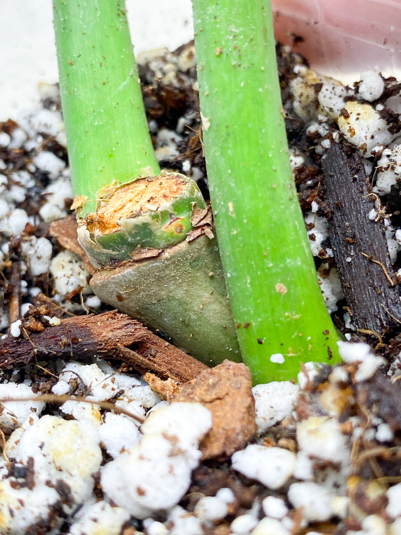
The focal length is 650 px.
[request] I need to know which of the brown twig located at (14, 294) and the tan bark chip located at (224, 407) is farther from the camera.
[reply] The brown twig.
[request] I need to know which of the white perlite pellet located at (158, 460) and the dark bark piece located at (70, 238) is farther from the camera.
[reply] The dark bark piece.
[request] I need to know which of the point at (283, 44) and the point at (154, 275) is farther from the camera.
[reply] The point at (283, 44).
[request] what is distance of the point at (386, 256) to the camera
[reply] About 97 mm.
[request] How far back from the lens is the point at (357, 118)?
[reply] About 108 mm.
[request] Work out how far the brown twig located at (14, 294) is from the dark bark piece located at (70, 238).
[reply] About 14 mm.
